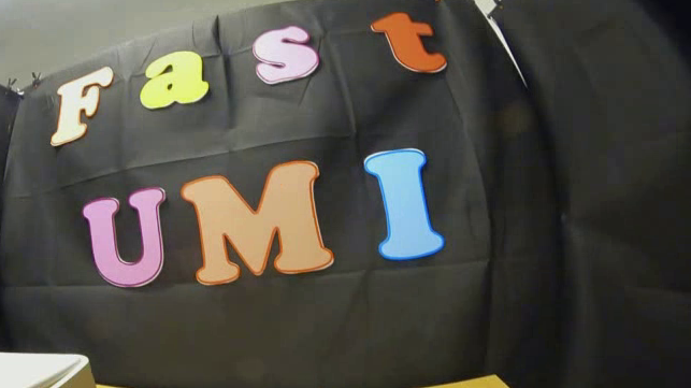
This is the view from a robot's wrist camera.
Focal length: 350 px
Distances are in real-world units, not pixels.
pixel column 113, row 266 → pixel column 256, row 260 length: 42 cm.
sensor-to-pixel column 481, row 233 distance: 83 cm.
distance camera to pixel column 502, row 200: 85 cm.
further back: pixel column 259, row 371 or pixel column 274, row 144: Pixel column 274, row 144.
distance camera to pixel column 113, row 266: 79 cm.
